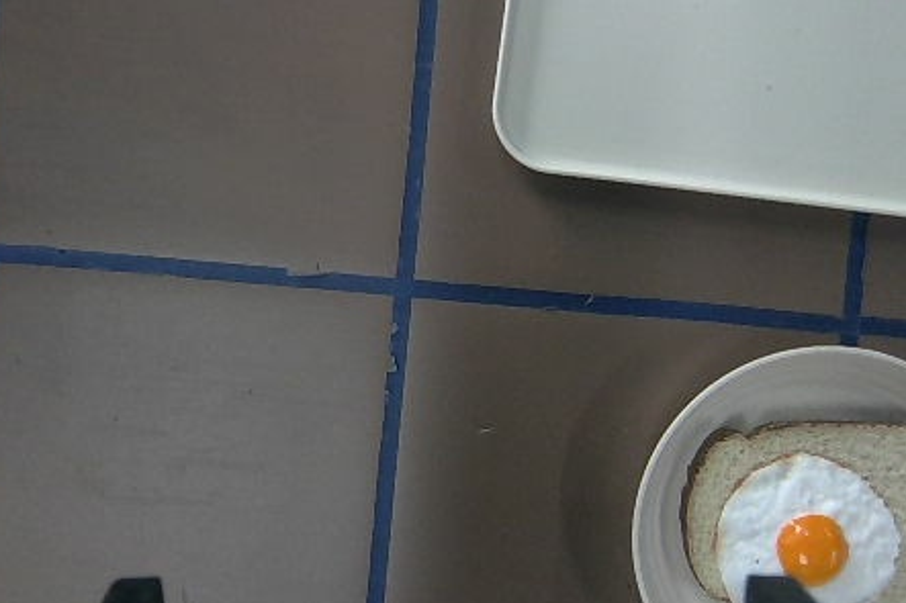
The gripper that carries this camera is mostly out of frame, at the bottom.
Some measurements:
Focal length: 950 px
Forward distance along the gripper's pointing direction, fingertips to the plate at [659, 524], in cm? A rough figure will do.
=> 33cm
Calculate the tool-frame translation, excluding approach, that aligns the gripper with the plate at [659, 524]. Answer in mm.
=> right 136mm; down 118mm
